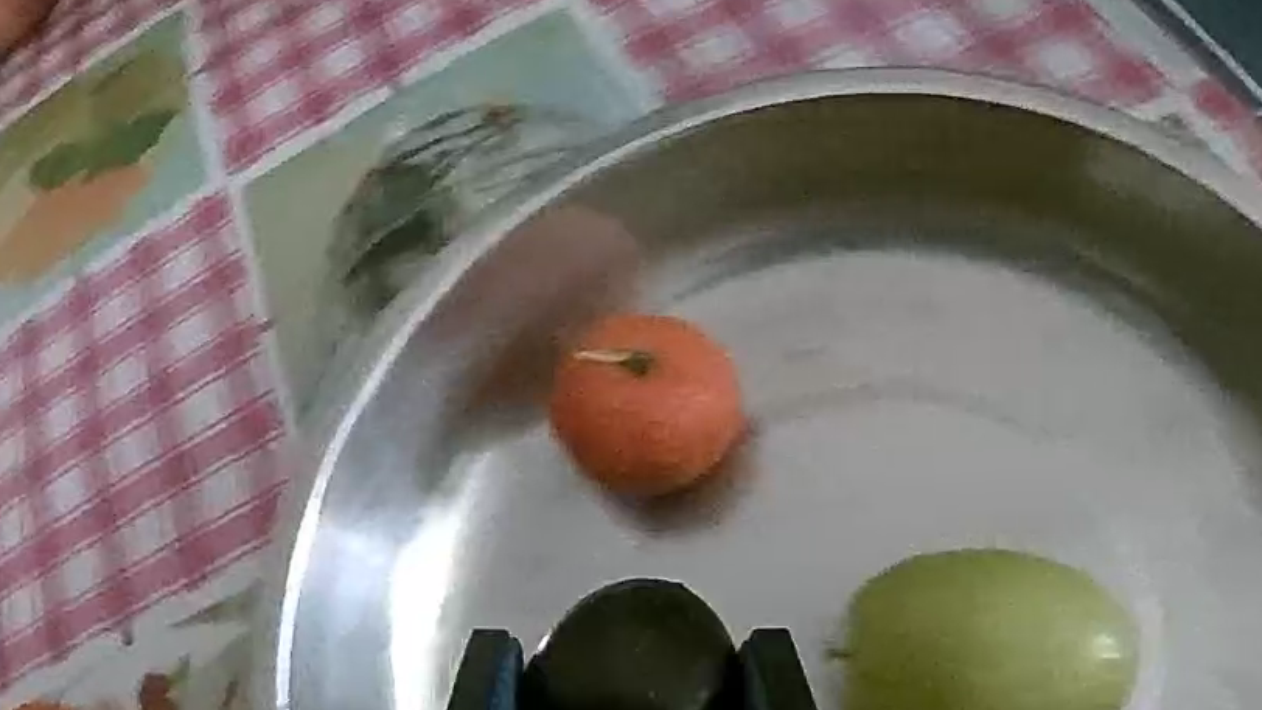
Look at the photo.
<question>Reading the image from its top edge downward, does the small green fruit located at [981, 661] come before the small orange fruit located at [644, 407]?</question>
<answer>no</answer>
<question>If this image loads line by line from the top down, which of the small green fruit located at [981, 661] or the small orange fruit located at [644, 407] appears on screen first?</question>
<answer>the small orange fruit</answer>
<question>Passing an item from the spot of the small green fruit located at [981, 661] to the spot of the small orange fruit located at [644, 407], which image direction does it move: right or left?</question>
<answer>left</answer>
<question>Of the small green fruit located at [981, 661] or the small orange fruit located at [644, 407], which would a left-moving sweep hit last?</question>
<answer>the small orange fruit</answer>
